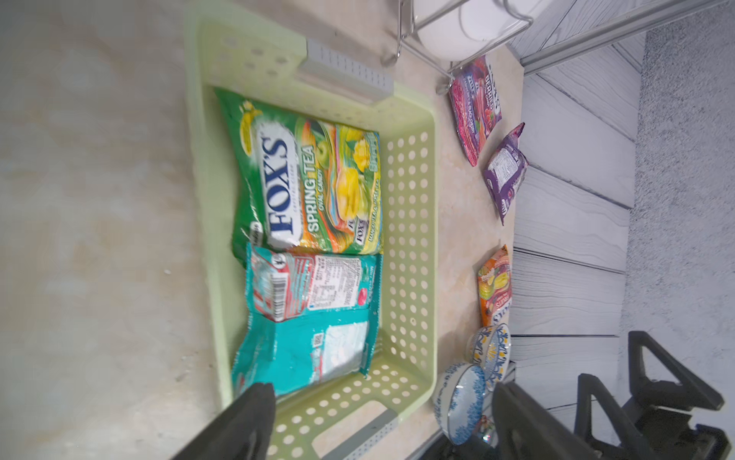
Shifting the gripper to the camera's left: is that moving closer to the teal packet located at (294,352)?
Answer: Yes.
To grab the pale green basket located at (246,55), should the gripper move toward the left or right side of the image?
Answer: Left.
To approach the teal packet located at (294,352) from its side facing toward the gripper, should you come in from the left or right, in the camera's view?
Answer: Right.
